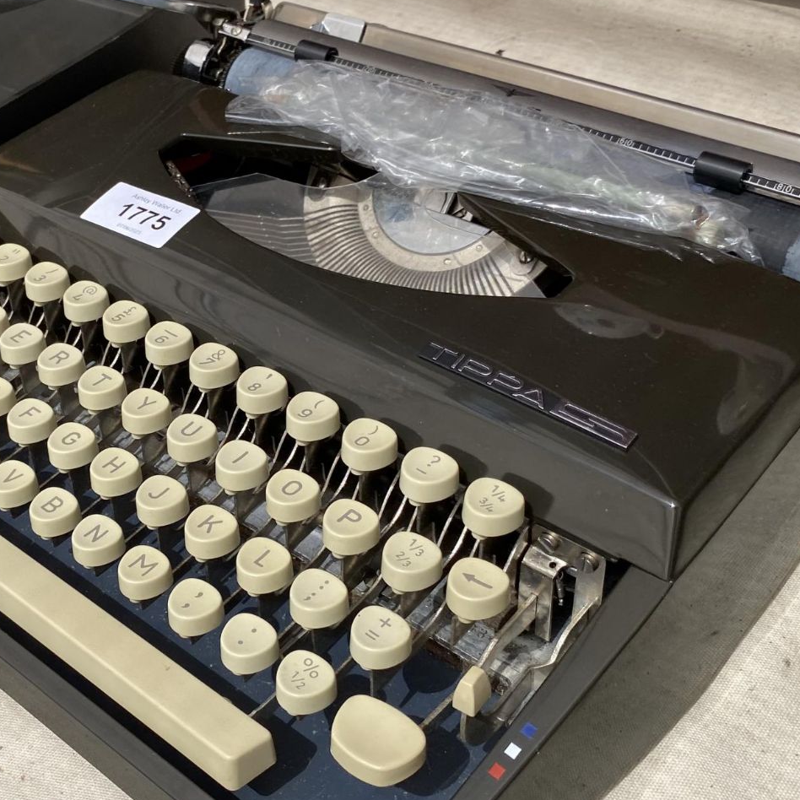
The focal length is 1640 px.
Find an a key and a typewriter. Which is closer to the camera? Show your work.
A key: at (376, 741), depth ≈ 38.5 cm
Typewriter: at (357, 451), depth ≈ 42.5 cm
Compare the depths: 38.5 < 42.5
Answer: a key
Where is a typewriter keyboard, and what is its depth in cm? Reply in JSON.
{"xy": [195, 538], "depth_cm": 43.0}
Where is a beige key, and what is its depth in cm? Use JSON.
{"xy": [62, 618], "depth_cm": 43.0}
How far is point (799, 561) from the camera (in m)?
0.45
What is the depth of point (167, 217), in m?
0.48
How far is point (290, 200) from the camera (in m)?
0.52
